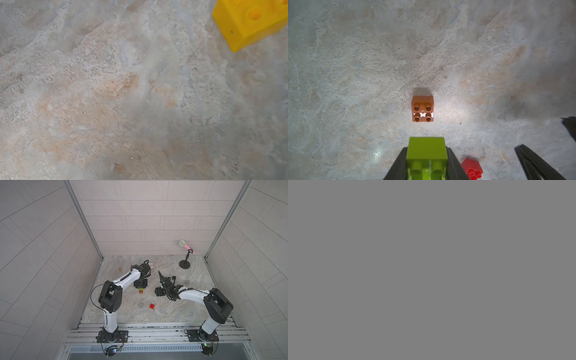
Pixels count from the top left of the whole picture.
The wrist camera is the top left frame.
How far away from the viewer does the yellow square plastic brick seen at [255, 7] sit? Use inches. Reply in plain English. 5.3 inches.
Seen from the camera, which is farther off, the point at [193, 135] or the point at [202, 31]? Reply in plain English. The point at [202, 31], it's more distant.
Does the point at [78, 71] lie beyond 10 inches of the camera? Nope.
